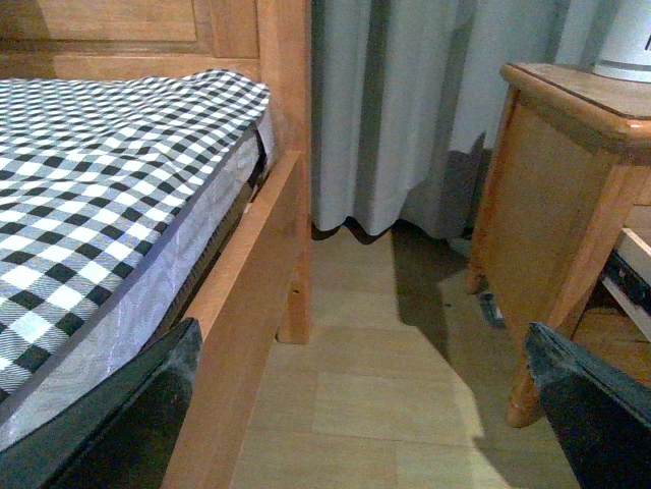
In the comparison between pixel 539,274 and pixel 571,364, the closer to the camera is pixel 571,364.
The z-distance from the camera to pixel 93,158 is two hundred eighty-six millimetres.
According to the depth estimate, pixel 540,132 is five hundred ninety-nine millimetres from the camera.
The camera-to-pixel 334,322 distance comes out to eight hundred fifty-six millimetres.
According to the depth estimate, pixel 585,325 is five hundred sixty-one millimetres from the camera.
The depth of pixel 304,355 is seven hundred seventy-eight millimetres.
